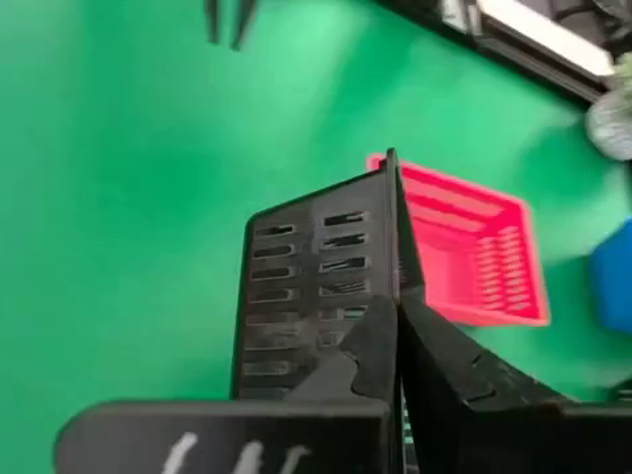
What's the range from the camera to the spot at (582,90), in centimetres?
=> Roughly 57.1 centimetres.
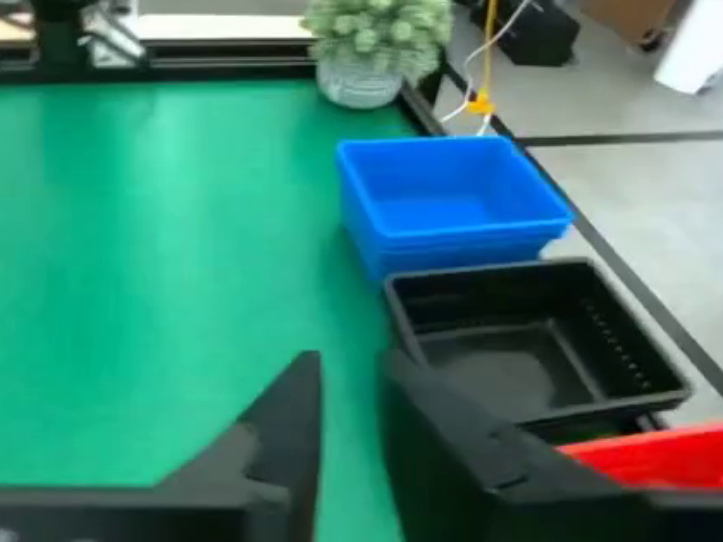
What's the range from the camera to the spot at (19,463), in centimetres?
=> Roughly 28.3 centimetres.
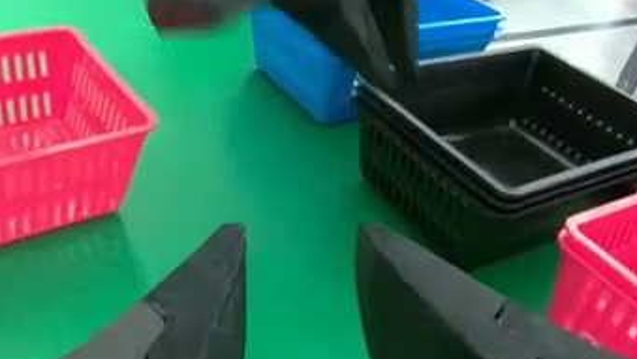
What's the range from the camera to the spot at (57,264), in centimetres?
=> Roughly 26.3 centimetres.
